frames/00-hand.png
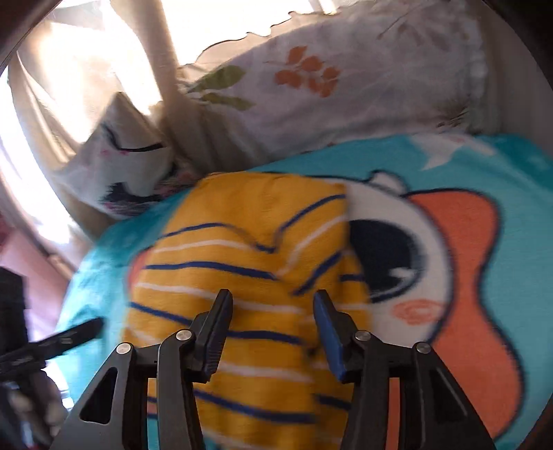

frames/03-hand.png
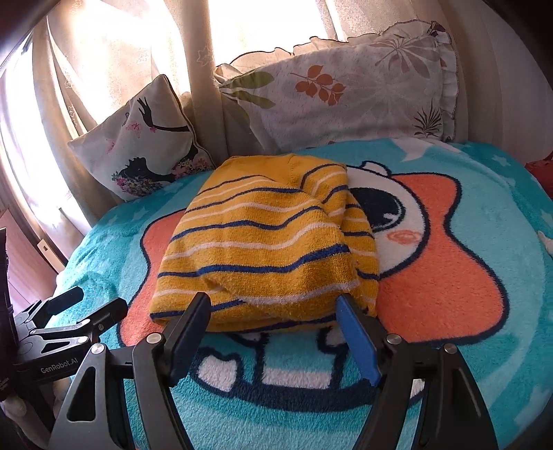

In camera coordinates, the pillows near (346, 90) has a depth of 28 centimeters.
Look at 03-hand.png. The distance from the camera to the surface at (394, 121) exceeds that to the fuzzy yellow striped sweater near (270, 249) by 16 centimeters.
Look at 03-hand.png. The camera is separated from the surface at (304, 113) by 33 centimeters.
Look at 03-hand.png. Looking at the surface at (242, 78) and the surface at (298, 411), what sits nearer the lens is the surface at (298, 411).
